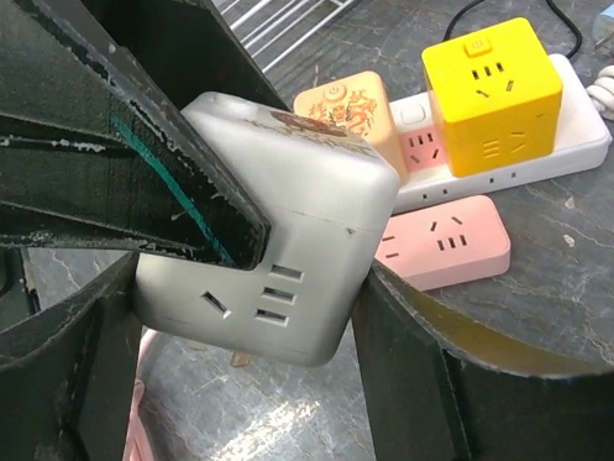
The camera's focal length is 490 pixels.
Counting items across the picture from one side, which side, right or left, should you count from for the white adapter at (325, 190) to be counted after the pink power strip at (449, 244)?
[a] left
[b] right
b
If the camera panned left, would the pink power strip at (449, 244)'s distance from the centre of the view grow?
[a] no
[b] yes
b
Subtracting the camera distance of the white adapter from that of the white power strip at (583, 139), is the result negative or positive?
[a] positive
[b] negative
a
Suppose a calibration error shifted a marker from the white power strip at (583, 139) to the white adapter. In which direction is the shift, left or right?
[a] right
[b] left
b
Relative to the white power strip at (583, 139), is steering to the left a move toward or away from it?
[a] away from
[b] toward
a
